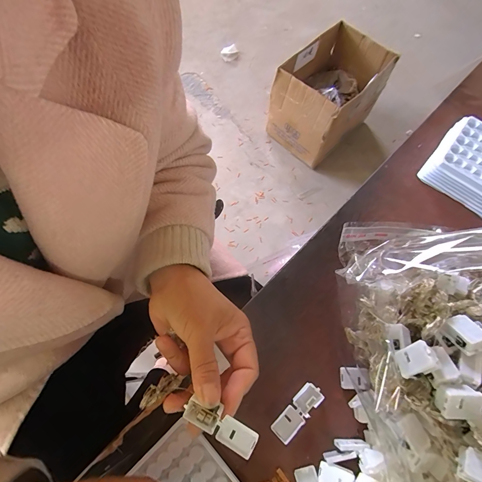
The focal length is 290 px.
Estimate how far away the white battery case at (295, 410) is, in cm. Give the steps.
Opposite edges: (318, 387), (277, 437)
Real size: about 6.1 cm
Size in the image = sqrt((318 - 277)^2 + (437 - 387)^2) = 65 px
Distance = focal length * real size / size in the image = 290 * 6.1 / 65 = 27.2 cm
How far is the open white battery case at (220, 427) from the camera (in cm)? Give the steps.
Opposite edges: (187, 402), (255, 446)
Real size: about 5.9 cm
Size in the image = sqrt((255 - 187)^2 + (446 - 402)^2) = 81 px
Distance = focal length * real size / size in the image = 290 * 5.9 / 81 = 21.1 cm
